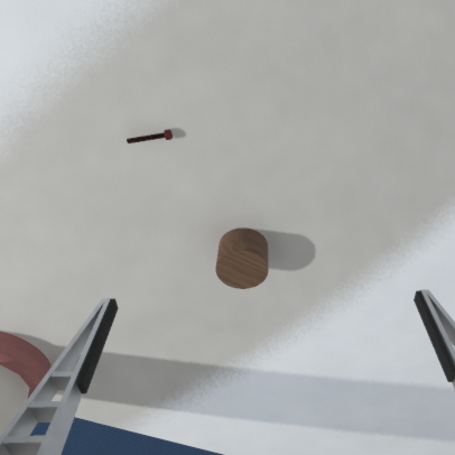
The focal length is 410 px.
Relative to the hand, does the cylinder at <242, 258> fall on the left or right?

Left

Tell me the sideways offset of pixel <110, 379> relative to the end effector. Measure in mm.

137 millimeters left

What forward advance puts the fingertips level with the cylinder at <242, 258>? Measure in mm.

Roughly 91 millimeters

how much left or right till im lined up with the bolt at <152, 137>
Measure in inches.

2.3 inches left

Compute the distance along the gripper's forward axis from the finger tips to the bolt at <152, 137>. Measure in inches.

Roughly 4.2 inches

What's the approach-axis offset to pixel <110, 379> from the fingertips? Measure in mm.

Roughly 119 millimeters

